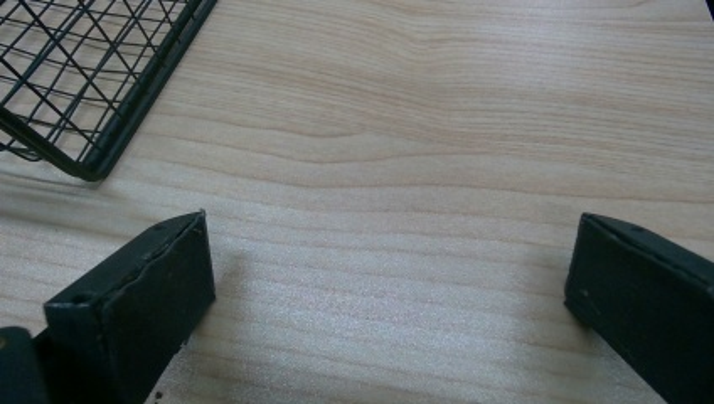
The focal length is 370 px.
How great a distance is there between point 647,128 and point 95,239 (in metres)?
0.174

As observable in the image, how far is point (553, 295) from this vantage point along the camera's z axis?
3.75 inches

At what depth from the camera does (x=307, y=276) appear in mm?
98

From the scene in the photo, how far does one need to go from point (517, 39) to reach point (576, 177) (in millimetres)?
61

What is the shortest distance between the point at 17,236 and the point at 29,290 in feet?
0.059

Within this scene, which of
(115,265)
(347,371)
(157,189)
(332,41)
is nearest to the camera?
(115,265)

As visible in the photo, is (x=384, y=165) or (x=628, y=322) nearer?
(x=628, y=322)

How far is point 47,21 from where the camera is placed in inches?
5.66

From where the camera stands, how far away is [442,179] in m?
0.111

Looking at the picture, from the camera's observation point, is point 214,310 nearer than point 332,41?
Yes

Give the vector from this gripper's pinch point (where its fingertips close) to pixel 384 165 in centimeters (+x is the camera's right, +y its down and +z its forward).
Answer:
(0.0, -1.8, 0.1)

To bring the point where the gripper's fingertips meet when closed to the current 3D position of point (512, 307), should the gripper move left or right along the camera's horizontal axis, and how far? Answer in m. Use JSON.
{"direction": "right", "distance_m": 0.031}

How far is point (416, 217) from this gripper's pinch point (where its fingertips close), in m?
0.011

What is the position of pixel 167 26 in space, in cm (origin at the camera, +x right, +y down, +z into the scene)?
(-7.4, -6.9, 14.2)

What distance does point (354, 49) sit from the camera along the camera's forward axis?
0.136 metres

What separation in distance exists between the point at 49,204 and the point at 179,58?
2.56 inches

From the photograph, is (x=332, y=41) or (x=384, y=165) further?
(x=332, y=41)

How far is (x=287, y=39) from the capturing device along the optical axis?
0.456 ft

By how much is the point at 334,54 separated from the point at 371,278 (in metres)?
0.085

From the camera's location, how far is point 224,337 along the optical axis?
0.298 ft

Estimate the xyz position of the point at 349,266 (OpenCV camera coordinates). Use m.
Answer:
(-0.002, 0.018, 0.099)

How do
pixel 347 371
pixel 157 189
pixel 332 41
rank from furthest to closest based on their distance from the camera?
pixel 332 41
pixel 157 189
pixel 347 371

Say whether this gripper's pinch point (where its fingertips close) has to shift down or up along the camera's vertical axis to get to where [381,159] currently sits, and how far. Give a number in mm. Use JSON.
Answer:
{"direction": "up", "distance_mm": 20}

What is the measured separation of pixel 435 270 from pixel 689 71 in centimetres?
12.3

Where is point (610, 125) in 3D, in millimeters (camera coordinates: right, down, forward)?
(84, -25, 120)

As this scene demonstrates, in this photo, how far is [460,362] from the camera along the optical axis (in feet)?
0.289

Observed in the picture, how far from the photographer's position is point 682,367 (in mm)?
61
